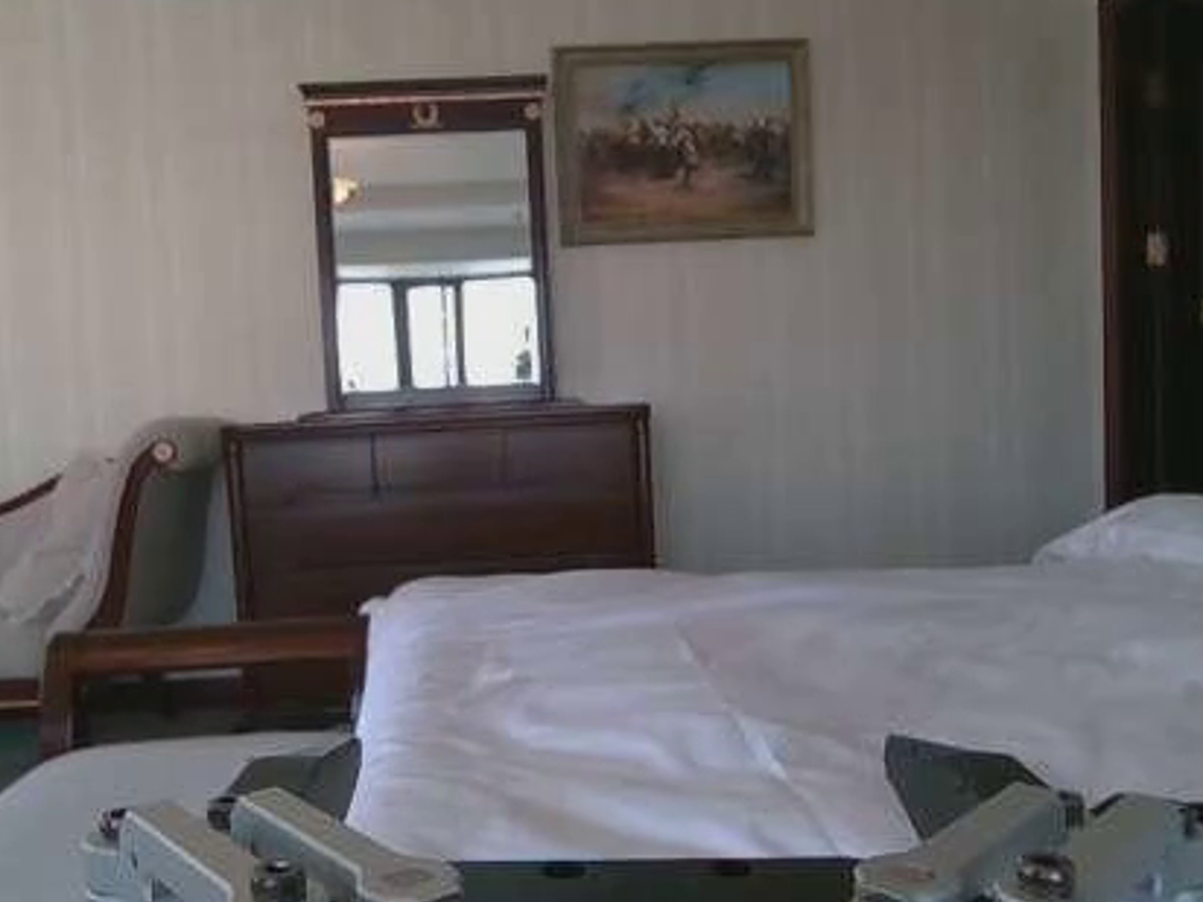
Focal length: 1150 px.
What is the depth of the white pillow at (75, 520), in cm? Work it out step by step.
Physical span ≈ 52.3 cm
Edge pixels: (17, 624), (111, 459)
Span in the image = √((111 - 17)² + (624 - 459)²) = 190 px
Depth = focal length · physical span / span in the image = 1150 · 52.3 / 190 = 316.6 cm
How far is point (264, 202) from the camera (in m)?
3.469
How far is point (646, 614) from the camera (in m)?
1.310
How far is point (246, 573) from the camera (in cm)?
307.1
